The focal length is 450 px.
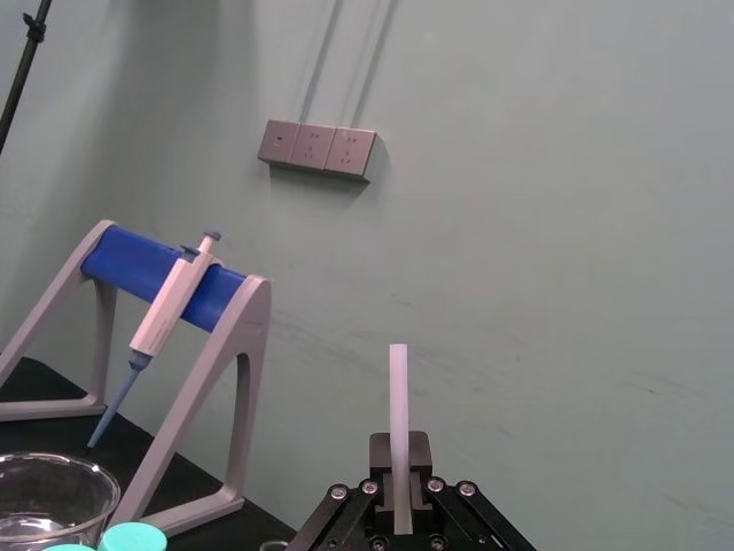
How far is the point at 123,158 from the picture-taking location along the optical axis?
1.206 m

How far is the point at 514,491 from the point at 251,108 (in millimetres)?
927

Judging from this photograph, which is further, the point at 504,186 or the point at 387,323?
the point at 387,323

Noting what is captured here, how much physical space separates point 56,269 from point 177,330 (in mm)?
544

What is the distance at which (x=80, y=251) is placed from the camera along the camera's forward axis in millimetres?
580

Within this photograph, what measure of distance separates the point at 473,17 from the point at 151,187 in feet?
2.772

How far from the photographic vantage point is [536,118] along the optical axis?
737mm

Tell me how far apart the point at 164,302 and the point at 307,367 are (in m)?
0.441

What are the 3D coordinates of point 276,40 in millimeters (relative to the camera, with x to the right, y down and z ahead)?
(-213, -547, 1014)

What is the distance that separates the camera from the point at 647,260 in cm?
64.1

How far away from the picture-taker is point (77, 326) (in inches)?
47.44

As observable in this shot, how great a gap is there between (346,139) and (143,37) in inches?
31.86

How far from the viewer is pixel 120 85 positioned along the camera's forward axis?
1259 millimetres

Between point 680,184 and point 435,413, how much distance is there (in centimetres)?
50.0

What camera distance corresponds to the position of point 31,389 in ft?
2.158

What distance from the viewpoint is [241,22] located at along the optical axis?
42.30 inches

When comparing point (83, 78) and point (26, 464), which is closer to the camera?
point (26, 464)

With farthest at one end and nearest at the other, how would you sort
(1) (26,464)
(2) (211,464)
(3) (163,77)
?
(3) (163,77)
(2) (211,464)
(1) (26,464)

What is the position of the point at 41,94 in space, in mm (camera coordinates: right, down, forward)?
(-1060, -605, 1439)

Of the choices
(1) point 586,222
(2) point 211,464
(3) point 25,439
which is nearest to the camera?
(3) point 25,439

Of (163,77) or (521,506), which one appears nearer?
(521,506)

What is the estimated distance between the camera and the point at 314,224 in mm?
904

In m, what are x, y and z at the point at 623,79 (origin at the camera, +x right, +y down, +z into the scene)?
(0.386, -0.311, 0.685)
